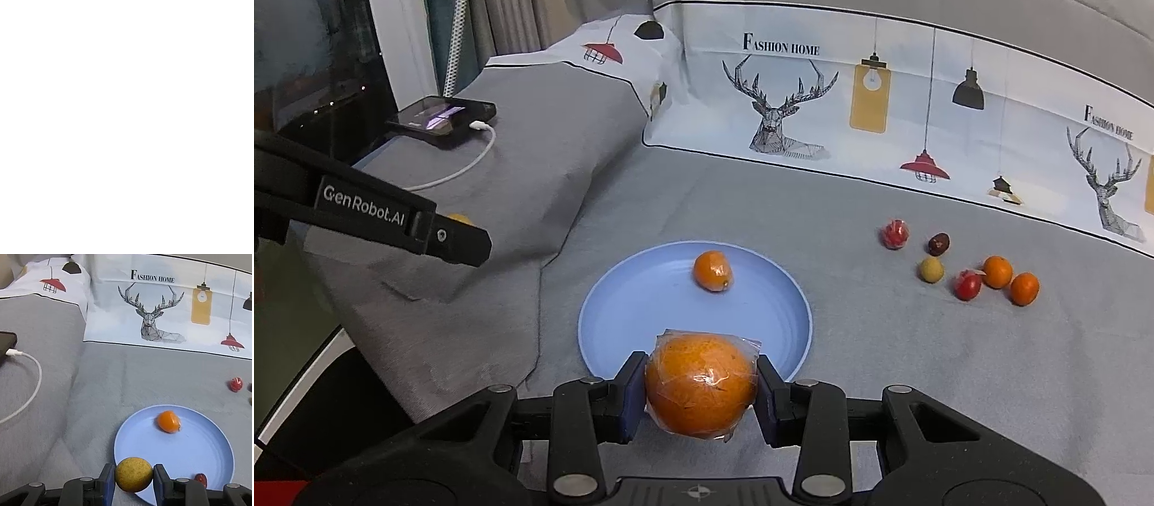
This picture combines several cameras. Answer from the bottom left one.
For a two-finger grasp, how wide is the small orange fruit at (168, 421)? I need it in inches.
1.8 inches
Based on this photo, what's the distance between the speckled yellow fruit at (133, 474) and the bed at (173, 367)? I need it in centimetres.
44.4 centimetres
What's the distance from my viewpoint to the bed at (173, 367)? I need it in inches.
21.4 inches
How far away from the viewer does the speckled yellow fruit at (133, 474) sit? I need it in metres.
0.133 metres
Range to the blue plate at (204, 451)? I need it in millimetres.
391 millimetres
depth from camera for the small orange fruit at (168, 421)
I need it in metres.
0.397 metres
